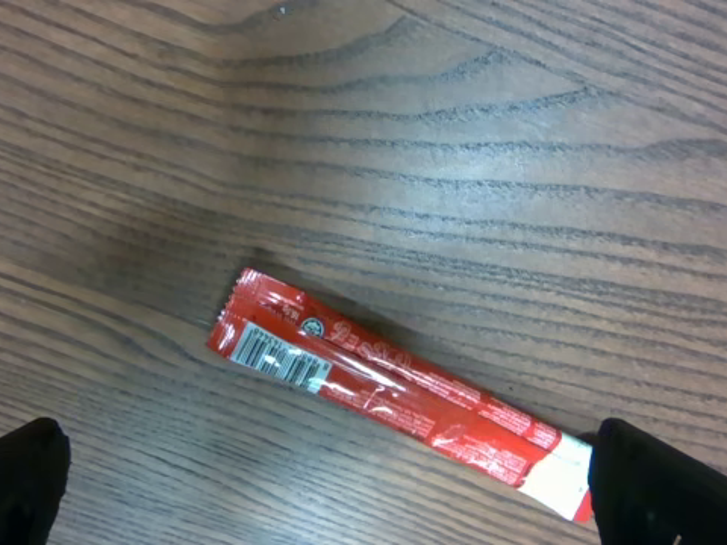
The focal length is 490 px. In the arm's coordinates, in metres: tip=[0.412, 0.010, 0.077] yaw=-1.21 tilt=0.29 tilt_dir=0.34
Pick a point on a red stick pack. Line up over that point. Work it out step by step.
Red stick pack: at (280, 333)
Going straight down, the gripper lands at: (317, 337)
Offset right in the image ≈ -0.012 m
Offset up in the image ≈ 0.001 m
Image right, in the arm's axes = (cos(yaw), sin(yaw)) = (cos(-1.21), sin(-1.21)) = (0.353, -0.936)
Image up, in the arm's axes = (-sin(yaw), cos(yaw)) = (0.936, 0.353)
Move = offset right × image right + offset up × image up = -0.012 × (0.353, -0.936) + 0.001 × (0.936, 0.353) = (-0.003, 0.012) m
Target = tip + move = (0.412, 0.010) + (-0.003, 0.012) = (0.409, 0.022) m
Distance to move = √((-0.003)² + 0.012²) = 0.012 m
Already lined up (within 0.02 m)? 0.012 < 0.02, so yes
